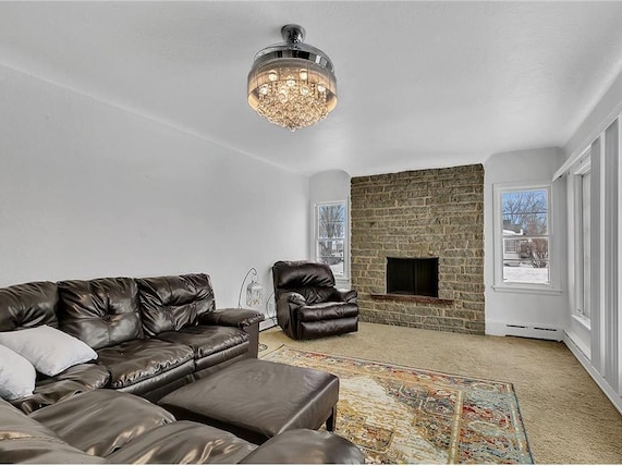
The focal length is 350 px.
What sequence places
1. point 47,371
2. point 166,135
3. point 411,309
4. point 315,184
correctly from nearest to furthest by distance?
point 47,371 < point 166,135 < point 411,309 < point 315,184

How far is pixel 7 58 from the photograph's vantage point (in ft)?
7.94

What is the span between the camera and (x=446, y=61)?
2.39 m

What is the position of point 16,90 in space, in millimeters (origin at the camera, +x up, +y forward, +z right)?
(1055, 2560, -2183)

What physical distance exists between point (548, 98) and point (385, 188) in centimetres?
298

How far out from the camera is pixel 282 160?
538 centimetres

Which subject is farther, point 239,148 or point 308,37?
point 239,148

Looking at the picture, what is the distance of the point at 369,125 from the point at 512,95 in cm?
134

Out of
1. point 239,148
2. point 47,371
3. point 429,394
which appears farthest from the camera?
point 239,148

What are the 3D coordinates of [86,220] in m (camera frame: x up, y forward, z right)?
(0.11, 3.00, -1.95)

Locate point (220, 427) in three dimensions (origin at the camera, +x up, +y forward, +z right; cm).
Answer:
(-94, 167, -44)

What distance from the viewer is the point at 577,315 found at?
4.21 metres

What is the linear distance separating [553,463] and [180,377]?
7.95 feet

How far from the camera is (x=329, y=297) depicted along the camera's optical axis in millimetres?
5201

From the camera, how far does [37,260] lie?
2648 millimetres

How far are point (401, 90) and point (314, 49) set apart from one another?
1.11 m

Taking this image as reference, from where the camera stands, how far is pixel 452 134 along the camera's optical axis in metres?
3.98

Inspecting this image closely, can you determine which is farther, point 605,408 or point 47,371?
point 605,408

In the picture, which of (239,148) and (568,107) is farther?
(239,148)

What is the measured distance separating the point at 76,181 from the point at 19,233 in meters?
0.61

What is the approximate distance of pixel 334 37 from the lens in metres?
2.13

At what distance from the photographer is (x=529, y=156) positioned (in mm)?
4804

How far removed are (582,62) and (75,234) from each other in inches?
160
